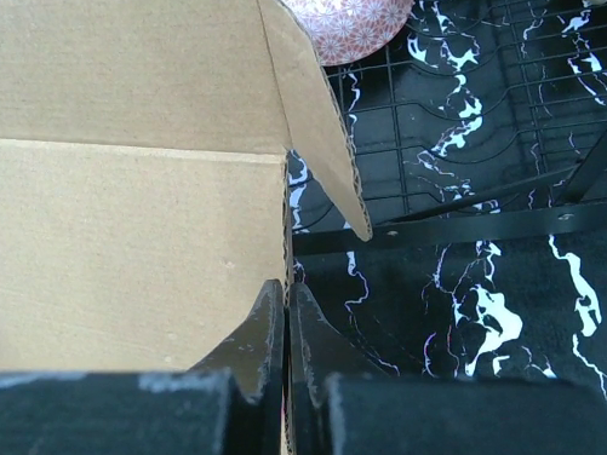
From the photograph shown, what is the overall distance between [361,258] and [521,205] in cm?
11.3

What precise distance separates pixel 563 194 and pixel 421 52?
18.6 cm

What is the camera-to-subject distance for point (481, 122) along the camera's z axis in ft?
1.15

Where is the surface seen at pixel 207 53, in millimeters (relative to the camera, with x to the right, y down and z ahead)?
(-28, -50, 136)

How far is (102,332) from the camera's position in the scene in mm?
224

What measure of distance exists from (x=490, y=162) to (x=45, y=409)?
0.34 m

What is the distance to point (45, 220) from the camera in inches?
7.89

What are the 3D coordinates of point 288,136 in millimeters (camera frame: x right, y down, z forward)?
(-5, -29, 153)

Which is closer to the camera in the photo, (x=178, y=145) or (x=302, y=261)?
(x=178, y=145)

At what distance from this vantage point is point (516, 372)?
29.1 centimetres

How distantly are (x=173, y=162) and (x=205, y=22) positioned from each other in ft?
0.19

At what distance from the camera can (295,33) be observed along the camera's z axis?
124 millimetres

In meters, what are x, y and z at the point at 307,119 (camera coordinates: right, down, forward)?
(0.001, -0.033, 0.144)

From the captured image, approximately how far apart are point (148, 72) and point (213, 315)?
10.2 cm

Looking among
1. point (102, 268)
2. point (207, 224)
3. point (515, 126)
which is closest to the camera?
point (207, 224)

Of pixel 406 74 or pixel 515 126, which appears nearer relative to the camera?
pixel 515 126

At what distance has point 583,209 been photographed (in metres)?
0.25

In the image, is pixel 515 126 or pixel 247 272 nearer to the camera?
pixel 247 272

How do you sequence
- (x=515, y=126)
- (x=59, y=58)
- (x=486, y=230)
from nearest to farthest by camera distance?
(x=59, y=58) → (x=486, y=230) → (x=515, y=126)

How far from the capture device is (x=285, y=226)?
0.17 meters

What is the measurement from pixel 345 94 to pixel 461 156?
10.5 cm

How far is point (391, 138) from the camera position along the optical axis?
1.190 feet

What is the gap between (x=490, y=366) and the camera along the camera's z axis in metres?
0.30
